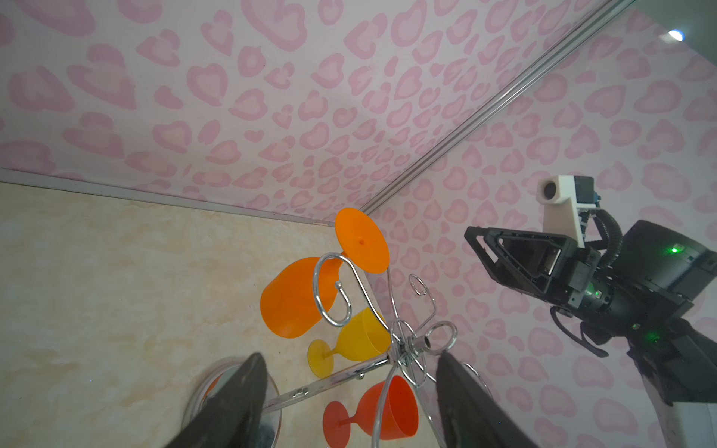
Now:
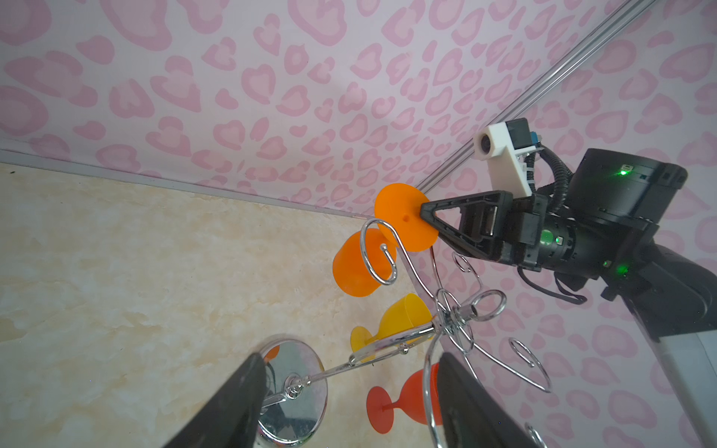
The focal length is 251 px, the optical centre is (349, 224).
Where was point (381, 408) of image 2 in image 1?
[338, 424]
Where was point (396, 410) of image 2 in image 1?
[352, 425]
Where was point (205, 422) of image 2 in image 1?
on the gripper
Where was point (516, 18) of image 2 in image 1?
[471, 44]
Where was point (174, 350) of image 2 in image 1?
[96, 390]
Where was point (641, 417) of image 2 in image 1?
[564, 407]
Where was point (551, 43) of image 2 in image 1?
[499, 70]
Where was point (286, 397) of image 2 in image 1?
hidden
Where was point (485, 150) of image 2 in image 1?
moved
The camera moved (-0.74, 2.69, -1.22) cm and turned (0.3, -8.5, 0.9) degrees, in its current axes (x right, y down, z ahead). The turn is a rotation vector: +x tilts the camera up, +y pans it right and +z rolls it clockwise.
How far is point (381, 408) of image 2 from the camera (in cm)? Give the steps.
Same point in image 1: (338, 424)
Lens distortion: small, but non-square pixels can throw off triangulation
Estimated depth ~ 51.1 cm
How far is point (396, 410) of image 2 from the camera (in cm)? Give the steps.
Same point in image 1: (352, 425)
Lens distortion: small, but non-square pixels can throw off triangulation
Estimated depth ~ 53.5 cm
